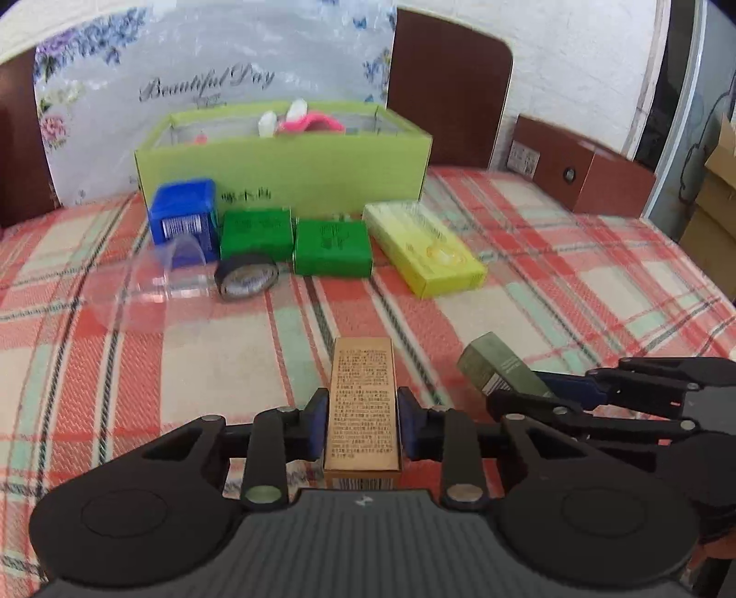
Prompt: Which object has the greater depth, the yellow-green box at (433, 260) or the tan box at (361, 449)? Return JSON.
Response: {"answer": "yellow-green box"}

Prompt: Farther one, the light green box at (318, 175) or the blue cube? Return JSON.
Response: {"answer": "light green box"}

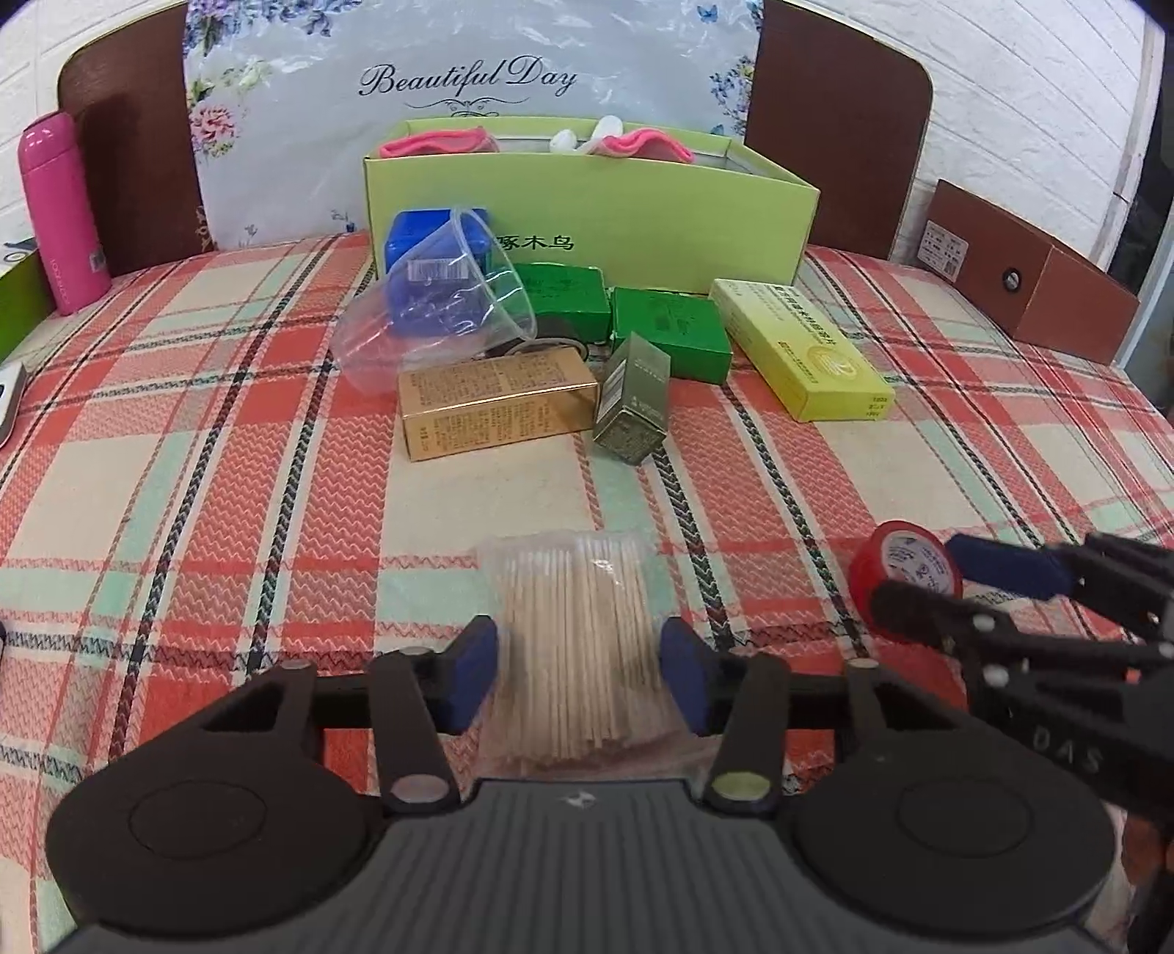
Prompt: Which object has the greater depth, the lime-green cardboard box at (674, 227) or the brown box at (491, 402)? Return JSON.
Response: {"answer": "lime-green cardboard box"}

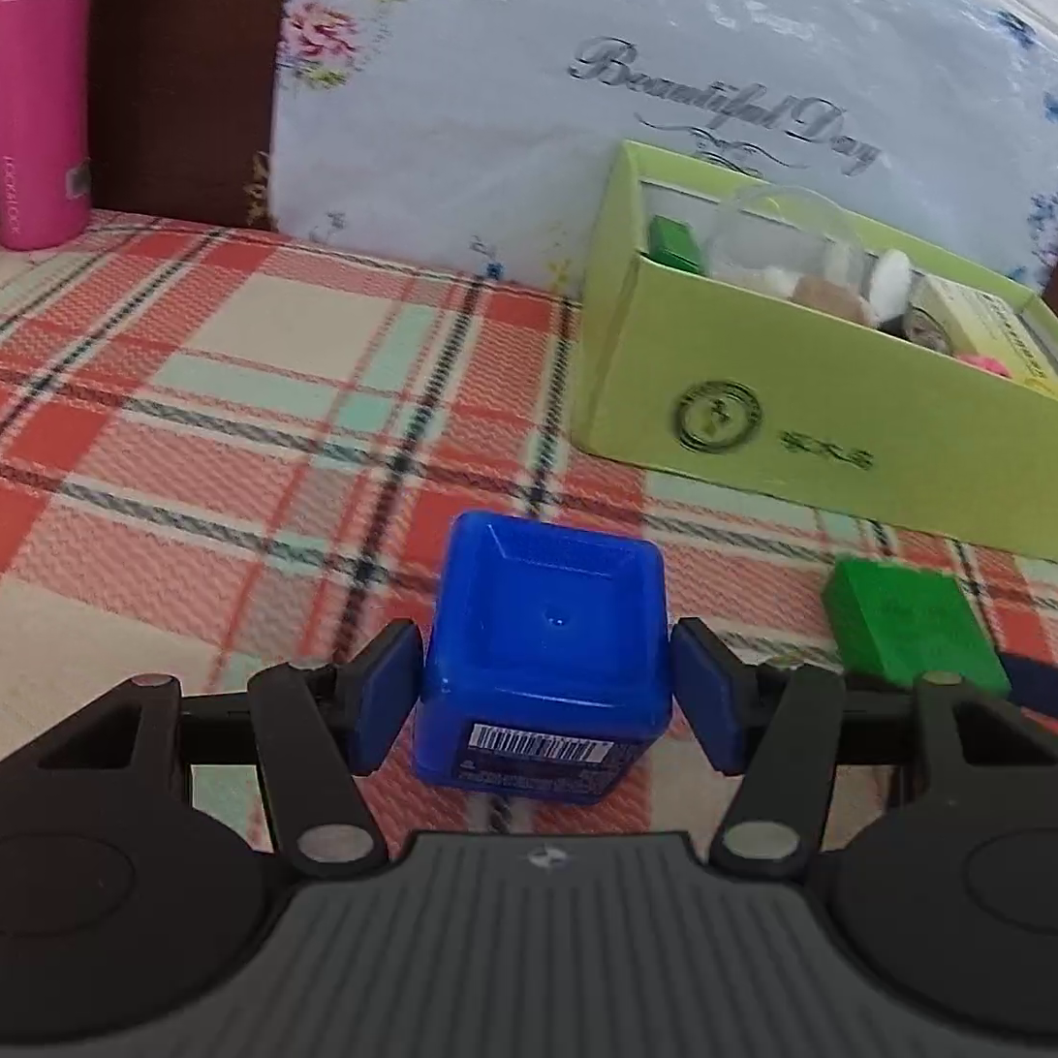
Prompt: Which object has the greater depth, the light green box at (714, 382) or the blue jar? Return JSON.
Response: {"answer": "light green box"}

